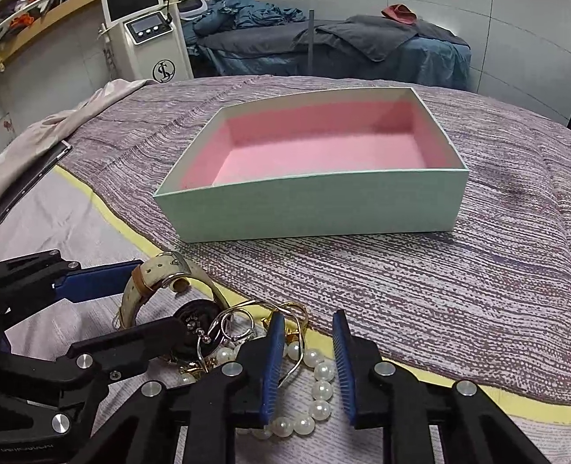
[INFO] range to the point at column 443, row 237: 15.3 cm
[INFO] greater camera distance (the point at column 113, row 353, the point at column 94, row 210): the point at column 94, row 210
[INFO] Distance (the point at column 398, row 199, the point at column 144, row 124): 43.8 cm
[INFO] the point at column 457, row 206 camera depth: 13.7 cm
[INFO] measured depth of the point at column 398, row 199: 14.4 cm
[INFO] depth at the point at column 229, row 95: 41.2 cm
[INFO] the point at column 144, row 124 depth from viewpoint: 39.9 cm
